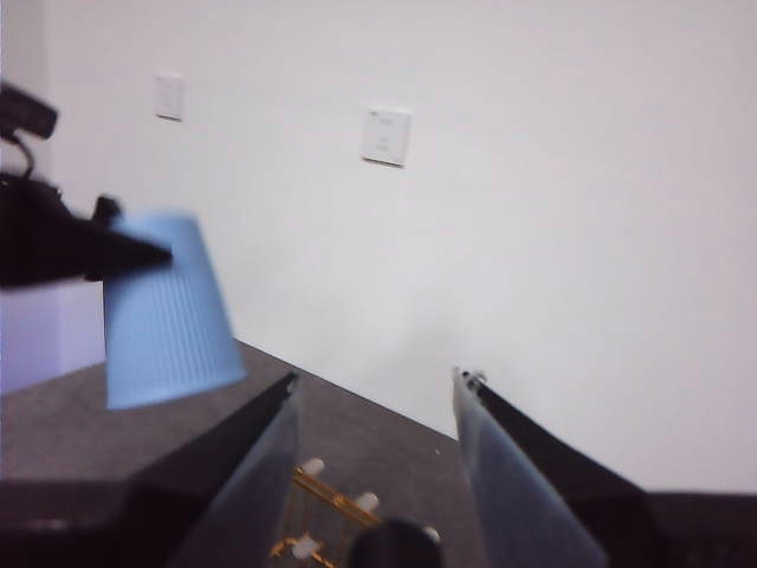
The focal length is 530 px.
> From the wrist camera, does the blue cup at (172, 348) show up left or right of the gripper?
Left.
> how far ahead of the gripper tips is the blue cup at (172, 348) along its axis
About 17.7 cm.
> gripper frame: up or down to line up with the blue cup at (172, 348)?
Down.
